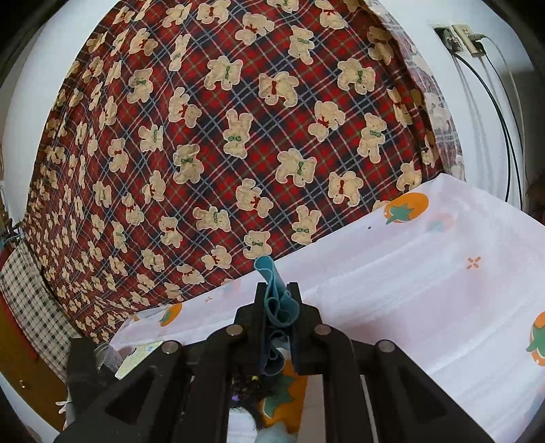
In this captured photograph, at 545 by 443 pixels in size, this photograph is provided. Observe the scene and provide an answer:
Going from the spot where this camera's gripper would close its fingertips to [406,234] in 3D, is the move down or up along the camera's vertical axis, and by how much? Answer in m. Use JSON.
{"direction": "up", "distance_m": 0.038}

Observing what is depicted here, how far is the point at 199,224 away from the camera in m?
0.39

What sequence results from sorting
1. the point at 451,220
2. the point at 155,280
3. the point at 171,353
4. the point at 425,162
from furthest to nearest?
the point at 155,280 > the point at 425,162 > the point at 451,220 > the point at 171,353

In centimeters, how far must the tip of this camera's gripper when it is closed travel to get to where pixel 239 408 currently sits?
16.0

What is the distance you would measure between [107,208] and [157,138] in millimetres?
224

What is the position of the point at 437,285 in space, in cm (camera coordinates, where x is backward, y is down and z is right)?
(-16.5, 5.2, 17.0)

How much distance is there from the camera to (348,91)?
277 millimetres

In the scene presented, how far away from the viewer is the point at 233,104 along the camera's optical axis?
288 mm

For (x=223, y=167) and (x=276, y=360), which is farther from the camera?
(x=223, y=167)

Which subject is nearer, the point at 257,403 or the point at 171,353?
the point at 171,353

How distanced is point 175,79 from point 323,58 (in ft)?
0.84

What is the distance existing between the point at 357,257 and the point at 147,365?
0.29m

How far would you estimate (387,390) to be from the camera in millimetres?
46

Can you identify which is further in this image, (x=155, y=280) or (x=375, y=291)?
(x=155, y=280)

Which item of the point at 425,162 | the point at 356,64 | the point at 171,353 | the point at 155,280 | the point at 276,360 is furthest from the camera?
the point at 155,280

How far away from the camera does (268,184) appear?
1.174 ft

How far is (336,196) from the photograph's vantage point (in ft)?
1.21

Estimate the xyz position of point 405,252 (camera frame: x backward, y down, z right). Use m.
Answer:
(-0.236, 0.023, 0.172)

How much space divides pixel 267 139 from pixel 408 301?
306 mm

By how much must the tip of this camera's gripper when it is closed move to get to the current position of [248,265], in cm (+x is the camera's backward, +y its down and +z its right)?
(-31.9, 2.9, -5.8)

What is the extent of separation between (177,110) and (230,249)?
0.29 metres

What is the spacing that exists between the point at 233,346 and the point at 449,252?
0.819ft

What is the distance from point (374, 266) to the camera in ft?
0.83

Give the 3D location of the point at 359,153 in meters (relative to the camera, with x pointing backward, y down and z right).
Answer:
(-0.327, -0.143, 0.149)

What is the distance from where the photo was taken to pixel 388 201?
359mm

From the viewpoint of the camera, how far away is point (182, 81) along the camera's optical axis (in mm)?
262

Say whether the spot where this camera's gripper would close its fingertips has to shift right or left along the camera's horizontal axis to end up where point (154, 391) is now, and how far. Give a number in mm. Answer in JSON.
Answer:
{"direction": "left", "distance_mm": 38}
